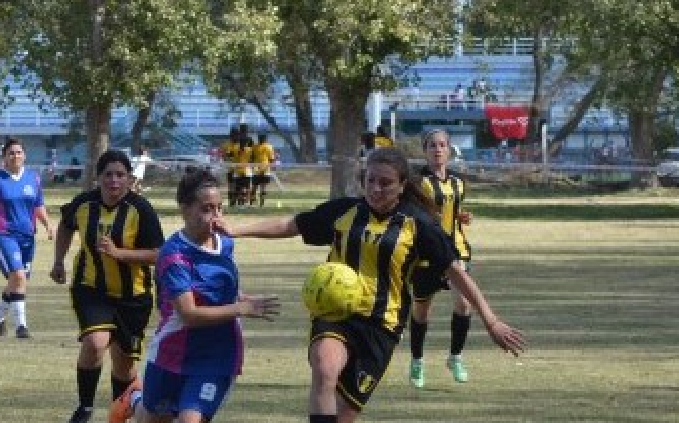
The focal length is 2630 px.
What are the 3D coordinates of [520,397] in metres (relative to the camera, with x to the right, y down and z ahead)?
(1.21, 1.25, 17.64)

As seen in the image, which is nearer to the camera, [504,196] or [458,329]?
[458,329]

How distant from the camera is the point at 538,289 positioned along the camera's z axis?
100ft

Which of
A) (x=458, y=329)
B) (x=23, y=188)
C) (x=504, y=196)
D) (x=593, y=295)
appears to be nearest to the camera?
(x=458, y=329)

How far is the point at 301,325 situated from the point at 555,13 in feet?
135

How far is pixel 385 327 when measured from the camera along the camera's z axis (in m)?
11.5

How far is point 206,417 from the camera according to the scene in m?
11.4

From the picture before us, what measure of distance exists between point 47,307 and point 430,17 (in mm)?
43319

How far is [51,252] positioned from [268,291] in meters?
10.7

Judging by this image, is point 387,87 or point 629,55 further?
point 387,87

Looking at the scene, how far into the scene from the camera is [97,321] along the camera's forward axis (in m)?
15.0

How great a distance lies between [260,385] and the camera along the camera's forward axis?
18.5 meters

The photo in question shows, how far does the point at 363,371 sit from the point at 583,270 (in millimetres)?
23253

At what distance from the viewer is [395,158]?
11.4 metres

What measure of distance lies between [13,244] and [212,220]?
12.5m

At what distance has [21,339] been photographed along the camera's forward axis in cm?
2306

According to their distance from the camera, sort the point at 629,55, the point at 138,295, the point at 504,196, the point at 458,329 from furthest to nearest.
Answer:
the point at 504,196 → the point at 629,55 → the point at 458,329 → the point at 138,295

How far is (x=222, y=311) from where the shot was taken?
11208 millimetres

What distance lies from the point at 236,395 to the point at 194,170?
579 centimetres

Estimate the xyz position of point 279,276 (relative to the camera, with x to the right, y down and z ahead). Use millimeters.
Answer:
(-771, 836, 33625)

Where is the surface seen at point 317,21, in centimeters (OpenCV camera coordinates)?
(-57, -488, 6779)

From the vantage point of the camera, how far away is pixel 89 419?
1605cm

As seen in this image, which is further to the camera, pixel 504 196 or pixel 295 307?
pixel 504 196
